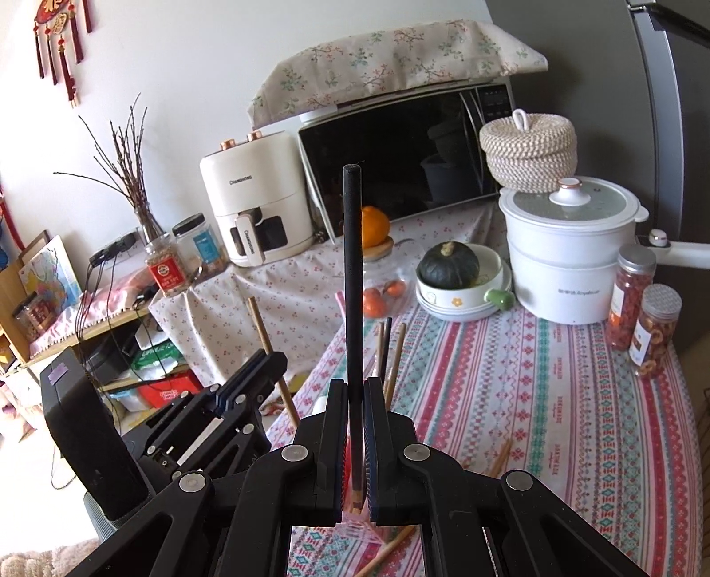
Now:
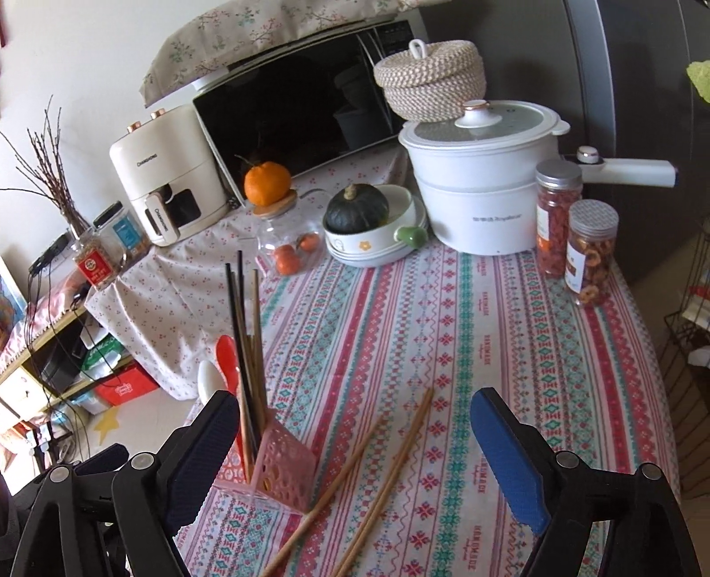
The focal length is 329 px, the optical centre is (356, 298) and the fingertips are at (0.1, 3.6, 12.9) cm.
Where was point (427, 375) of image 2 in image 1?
[507, 428]
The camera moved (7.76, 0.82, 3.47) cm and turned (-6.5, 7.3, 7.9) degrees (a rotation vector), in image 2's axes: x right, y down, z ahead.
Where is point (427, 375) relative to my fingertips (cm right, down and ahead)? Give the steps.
Match in image 1: (507, 428)
Lens distortion: too large to triangulate
Estimated depth ≈ 36.0 cm
Right of the camera ≈ 8.1 cm
Down from the camera ≈ 8.7 cm
Offset = (right, down, depth) - fingertips = (8.1, 8.7, 36.0) - (0.1, 3.6, 12.9) = (8.0, 5.1, 23.1) cm
Would closing now pinch that exact spot? no
